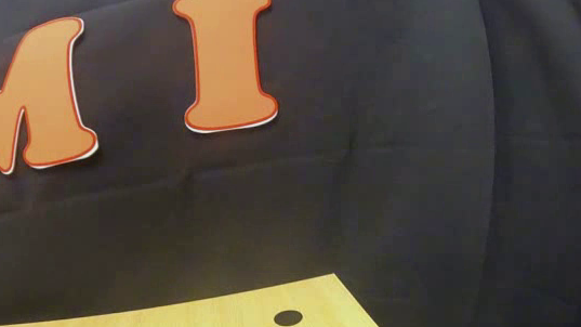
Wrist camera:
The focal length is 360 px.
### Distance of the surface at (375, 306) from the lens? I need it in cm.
74.1

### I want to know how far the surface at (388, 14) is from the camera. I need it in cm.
63.7

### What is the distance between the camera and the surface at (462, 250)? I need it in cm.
64.1

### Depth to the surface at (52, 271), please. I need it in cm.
55.5

